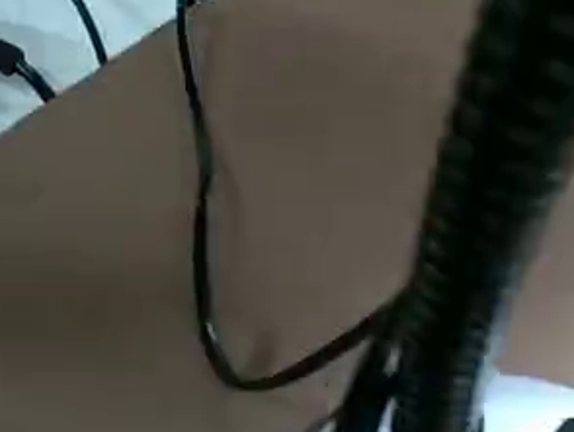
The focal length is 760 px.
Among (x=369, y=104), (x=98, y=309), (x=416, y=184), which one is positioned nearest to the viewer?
(x=98, y=309)

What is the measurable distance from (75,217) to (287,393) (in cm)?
12.7

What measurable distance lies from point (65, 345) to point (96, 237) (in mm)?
54

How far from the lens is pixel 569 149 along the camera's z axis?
0.060 m

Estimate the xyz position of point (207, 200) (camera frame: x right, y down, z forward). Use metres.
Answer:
(-0.031, -0.006, 0.329)

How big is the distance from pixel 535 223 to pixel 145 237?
0.263 meters

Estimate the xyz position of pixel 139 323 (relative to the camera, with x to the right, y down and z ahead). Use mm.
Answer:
(-52, 39, 285)

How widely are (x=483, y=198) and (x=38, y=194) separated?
0.301m

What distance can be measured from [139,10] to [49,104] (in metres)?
0.101

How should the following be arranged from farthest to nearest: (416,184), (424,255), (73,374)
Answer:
1. (416,184)
2. (73,374)
3. (424,255)

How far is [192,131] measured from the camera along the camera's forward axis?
0.367m

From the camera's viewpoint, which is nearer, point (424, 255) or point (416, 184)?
point (424, 255)

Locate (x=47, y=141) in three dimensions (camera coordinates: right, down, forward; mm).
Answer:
(-105, -32, 369)

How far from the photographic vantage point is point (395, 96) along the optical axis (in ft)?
1.233

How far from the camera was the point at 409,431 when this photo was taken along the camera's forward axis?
0.095 meters

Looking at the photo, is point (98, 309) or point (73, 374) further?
point (98, 309)

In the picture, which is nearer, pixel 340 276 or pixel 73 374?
pixel 73 374

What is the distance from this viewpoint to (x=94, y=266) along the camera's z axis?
308 millimetres

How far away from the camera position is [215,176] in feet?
1.122

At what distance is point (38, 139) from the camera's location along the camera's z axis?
14.61 inches

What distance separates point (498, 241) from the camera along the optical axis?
6.8cm

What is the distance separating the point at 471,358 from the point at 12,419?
0.214 metres

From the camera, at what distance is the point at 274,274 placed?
296 mm
